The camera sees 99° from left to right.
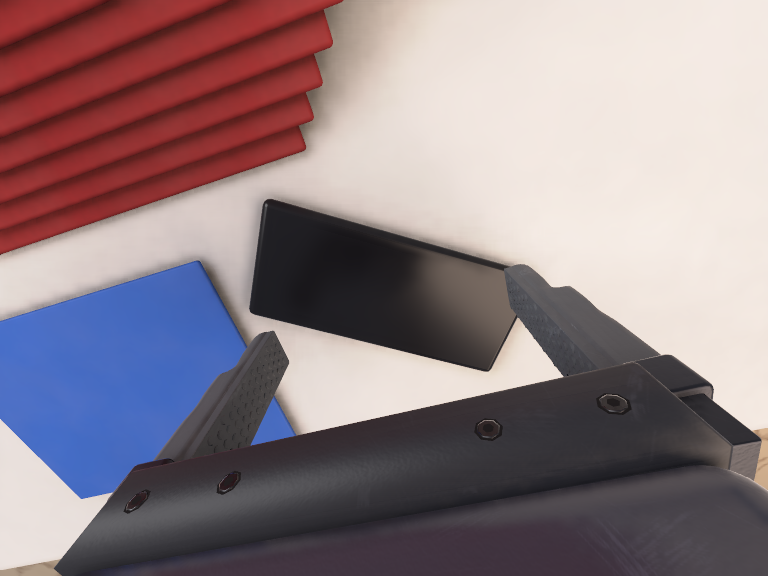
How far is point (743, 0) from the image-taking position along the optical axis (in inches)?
5.24

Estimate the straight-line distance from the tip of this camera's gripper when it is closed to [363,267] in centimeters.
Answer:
3.4

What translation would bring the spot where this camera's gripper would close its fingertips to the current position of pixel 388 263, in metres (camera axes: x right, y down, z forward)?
(0.000, -0.027, 0.017)

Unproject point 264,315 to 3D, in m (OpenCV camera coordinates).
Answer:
(-0.068, 0.016, 0.186)

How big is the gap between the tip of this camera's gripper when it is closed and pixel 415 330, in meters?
0.04

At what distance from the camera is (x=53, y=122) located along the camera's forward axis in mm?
138

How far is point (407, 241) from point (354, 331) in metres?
0.06

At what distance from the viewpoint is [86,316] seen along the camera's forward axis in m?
0.19

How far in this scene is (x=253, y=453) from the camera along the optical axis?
0.224ft

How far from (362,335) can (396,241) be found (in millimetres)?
59

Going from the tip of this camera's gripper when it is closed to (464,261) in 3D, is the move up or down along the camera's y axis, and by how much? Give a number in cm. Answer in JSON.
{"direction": "up", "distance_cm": 2.8}

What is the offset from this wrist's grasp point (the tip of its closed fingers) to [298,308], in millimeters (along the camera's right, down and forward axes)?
(-51, -3, 28)

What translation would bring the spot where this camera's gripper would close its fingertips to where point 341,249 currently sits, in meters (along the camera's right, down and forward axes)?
(-0.025, -0.035, 0.014)

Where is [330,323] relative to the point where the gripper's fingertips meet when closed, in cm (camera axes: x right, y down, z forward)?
(-3.3, 0.6, 3.2)

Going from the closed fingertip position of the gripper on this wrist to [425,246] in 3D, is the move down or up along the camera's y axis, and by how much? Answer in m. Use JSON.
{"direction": "up", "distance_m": 0.036}

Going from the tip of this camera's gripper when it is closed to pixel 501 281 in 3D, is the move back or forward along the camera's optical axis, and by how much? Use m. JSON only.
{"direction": "forward", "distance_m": 0.020}

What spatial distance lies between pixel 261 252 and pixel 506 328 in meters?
0.14

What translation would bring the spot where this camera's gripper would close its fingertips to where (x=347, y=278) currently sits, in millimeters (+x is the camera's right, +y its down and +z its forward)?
(-22, -20, 20)

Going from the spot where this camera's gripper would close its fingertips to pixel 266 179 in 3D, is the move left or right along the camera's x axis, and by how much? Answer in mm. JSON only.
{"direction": "left", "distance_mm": 62}

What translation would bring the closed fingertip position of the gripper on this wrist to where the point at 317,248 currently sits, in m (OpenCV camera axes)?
(-0.037, -0.035, 0.014)
